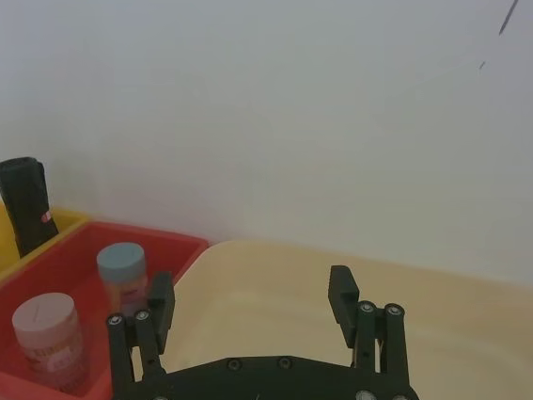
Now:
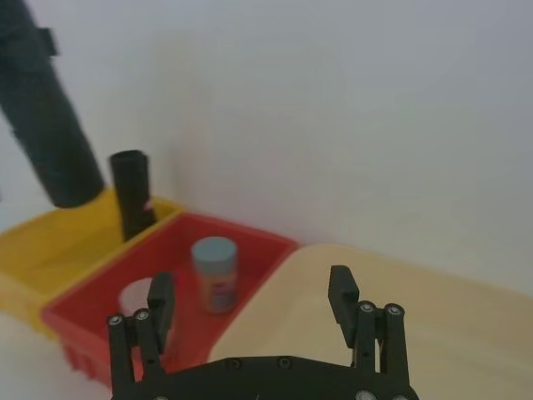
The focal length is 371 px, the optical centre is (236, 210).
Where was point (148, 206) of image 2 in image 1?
[47, 217]
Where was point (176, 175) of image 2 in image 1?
[76, 182]
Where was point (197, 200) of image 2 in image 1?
[102, 207]
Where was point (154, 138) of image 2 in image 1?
[48, 144]
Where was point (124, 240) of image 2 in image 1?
[21, 255]
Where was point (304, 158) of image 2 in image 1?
[207, 156]
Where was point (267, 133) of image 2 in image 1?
[168, 133]
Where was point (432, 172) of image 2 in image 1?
[325, 163]
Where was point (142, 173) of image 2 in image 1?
[35, 181]
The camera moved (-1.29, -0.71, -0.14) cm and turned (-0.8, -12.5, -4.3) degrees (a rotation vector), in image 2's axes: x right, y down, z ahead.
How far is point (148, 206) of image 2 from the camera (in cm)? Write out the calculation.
Same point in image 1: (47, 217)
Lens distortion: small
Corrected for the turn = (47, 217) rotated by (0.8, 12.5, 4.3) degrees = (140, 201)
Parallax in x = 140 - 148 = -8 px, too small to triangulate
Depth ≈ 48.8 cm
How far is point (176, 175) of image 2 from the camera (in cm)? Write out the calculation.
Same point in image 1: (76, 182)
Lens distortion: small
Corrected for the turn = (76, 182) rotated by (0.8, 12.5, 4.3) degrees = (167, 170)
Parallax in x = 167 - 176 = -9 px, too small to triangulate
Depth ≈ 53.4 cm
